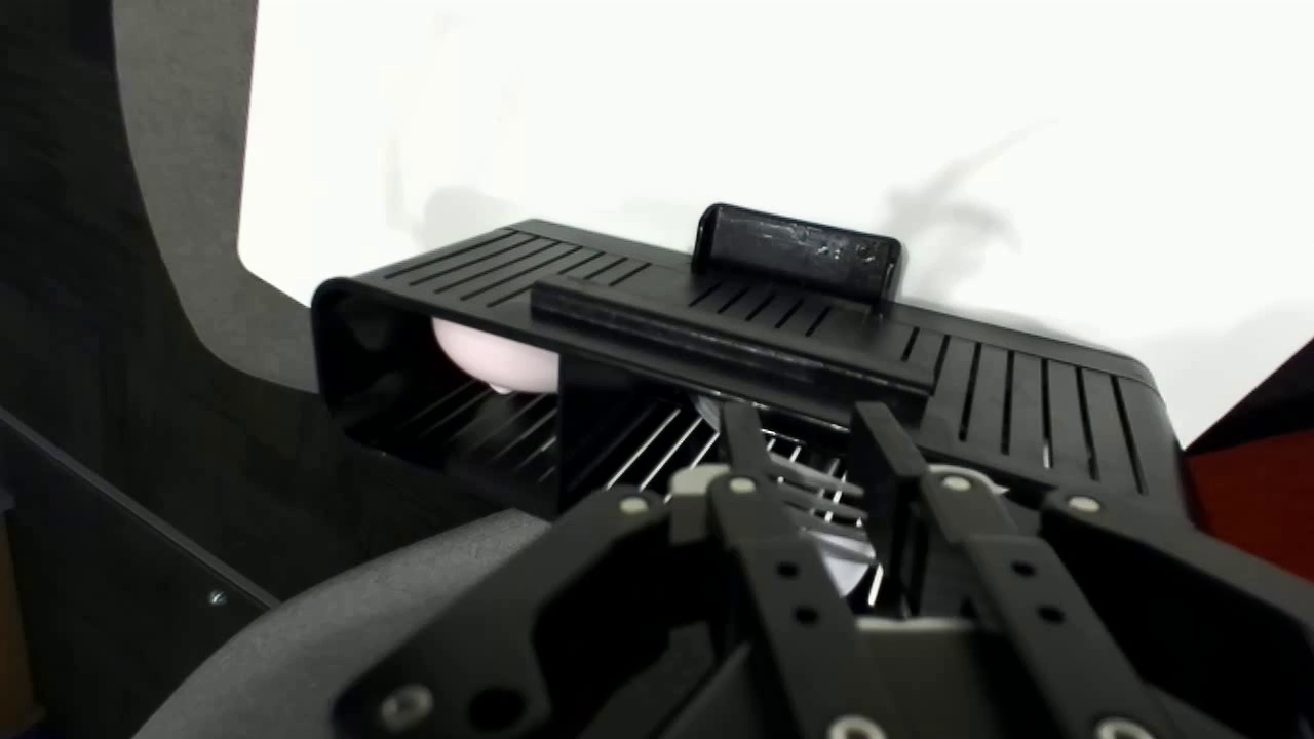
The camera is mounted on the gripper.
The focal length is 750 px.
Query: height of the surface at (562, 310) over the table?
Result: 93 mm
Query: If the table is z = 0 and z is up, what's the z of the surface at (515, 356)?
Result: 93 mm
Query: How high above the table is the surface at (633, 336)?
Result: 94 mm
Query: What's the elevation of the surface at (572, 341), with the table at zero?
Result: 106 mm
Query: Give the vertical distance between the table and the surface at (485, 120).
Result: 0 mm
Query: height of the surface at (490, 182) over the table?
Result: 0 mm
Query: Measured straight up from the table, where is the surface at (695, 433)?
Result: 41 mm
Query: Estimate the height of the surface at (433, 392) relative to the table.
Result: 72 mm
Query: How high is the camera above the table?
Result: 283 mm
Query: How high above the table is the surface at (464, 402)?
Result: 67 mm
